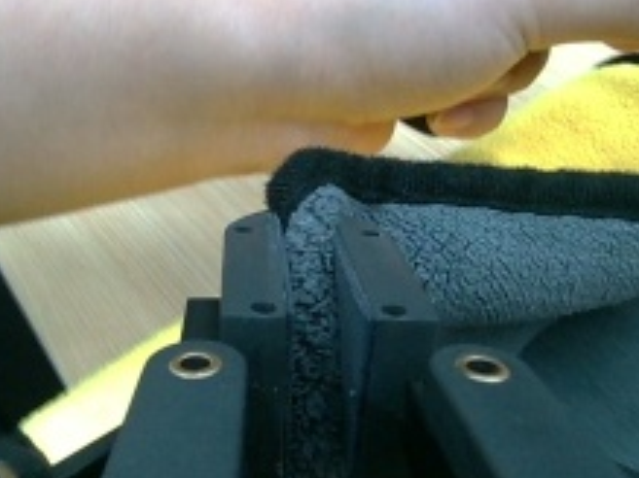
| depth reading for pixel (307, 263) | 4.4 inches. |
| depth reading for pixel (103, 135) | 5.9 inches. |
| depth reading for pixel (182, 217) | 10.6 inches. |
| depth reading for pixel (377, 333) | 3.2 inches. |
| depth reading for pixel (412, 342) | 3.2 inches. |
